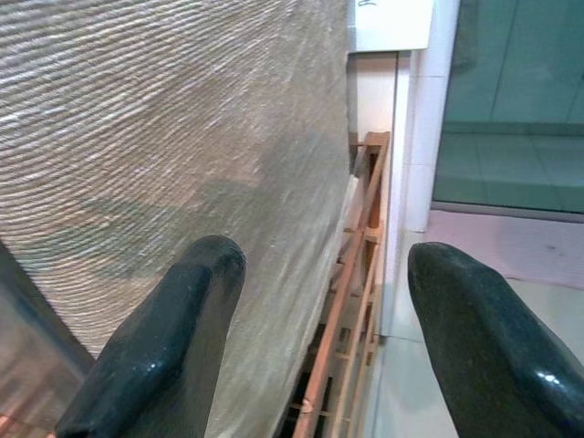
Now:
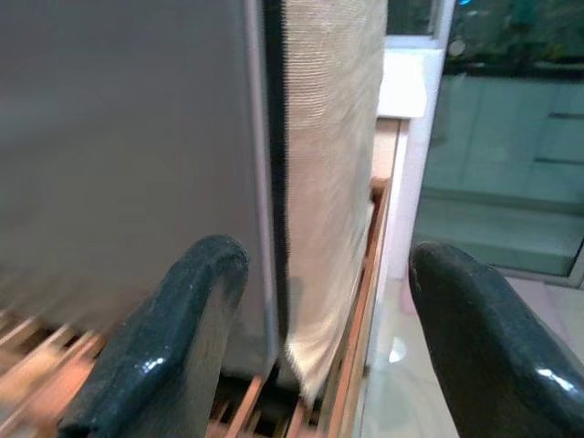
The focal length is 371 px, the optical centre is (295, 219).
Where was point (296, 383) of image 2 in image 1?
out of view
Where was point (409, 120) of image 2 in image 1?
[409, 53]
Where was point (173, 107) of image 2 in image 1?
out of view
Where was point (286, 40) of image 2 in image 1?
out of view
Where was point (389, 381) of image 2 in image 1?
[408, 348]
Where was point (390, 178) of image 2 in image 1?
[390, 130]
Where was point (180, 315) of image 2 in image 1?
on the gripper
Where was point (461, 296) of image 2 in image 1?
on the gripper
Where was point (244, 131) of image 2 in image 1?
out of view
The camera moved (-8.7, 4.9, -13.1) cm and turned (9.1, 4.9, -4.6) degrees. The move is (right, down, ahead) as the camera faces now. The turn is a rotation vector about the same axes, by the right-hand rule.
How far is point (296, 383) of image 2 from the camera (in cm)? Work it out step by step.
In image 1: out of view, so can't triangulate
Depth by eye ≈ 30.5 cm
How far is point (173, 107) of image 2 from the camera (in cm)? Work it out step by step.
In image 1: out of view, so can't triangulate
Depth by eye ≈ 21.3 cm
